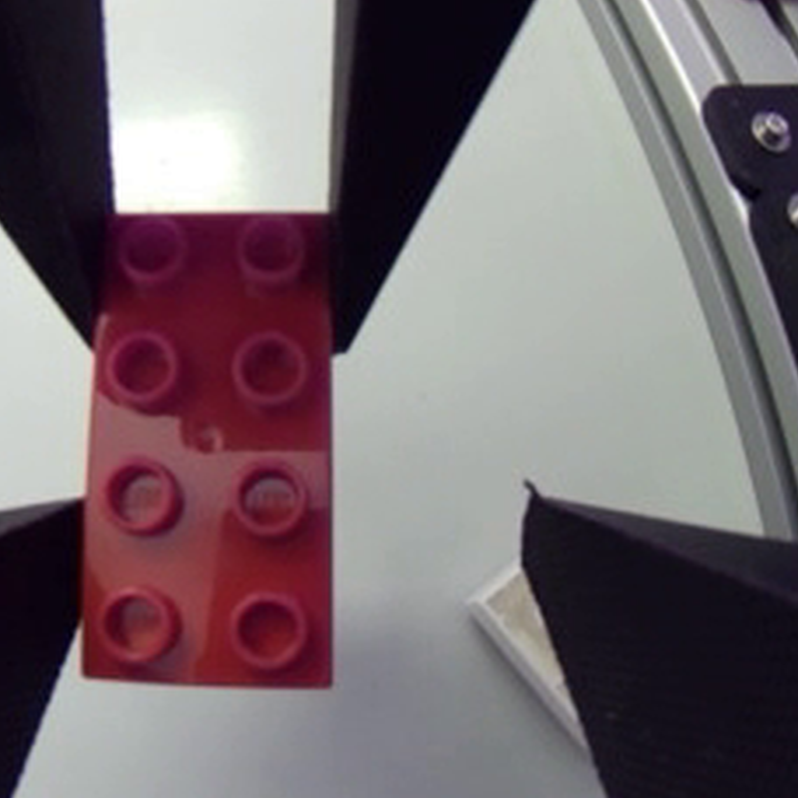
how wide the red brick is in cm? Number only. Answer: 3.0
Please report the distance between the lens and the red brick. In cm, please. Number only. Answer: 9.6
